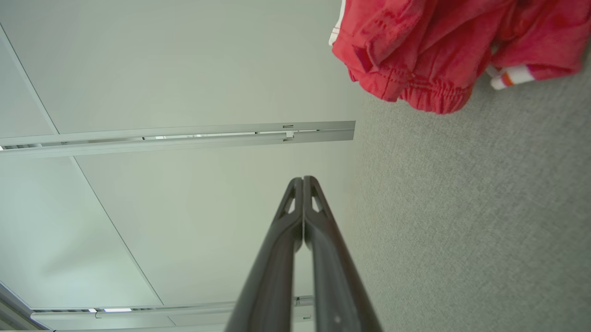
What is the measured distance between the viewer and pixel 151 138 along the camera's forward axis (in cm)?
78.3

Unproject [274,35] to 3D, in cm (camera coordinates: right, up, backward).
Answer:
(-5.8, 36.3, -63.0)

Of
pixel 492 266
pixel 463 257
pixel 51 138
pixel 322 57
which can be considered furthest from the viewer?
pixel 51 138

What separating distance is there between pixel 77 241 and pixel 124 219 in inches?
9.33

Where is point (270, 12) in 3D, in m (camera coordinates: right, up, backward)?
(-0.067, 0.408, -0.601)

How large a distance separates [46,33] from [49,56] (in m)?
0.07

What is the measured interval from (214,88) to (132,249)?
0.92 meters

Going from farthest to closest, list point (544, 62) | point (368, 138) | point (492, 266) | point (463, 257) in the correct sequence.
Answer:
point (368, 138)
point (463, 257)
point (492, 266)
point (544, 62)

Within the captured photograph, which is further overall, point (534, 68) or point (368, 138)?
point (368, 138)

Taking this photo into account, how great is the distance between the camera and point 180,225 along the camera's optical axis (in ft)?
3.30

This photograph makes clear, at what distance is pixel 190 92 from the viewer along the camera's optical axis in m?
0.71

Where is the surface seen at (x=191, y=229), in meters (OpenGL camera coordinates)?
(-0.469, -0.289, -1.021)

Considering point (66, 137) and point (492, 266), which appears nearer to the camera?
point (492, 266)

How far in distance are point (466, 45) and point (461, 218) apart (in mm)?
117

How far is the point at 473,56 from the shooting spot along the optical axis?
113mm

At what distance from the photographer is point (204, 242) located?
107.3 cm

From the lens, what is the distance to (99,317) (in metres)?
1.29

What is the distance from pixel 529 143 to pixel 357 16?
127mm

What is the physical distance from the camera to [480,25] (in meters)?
0.10

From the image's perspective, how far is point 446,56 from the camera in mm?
118

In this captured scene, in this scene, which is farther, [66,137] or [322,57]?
[66,137]

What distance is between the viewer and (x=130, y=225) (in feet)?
3.26

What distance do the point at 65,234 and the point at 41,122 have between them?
495 mm
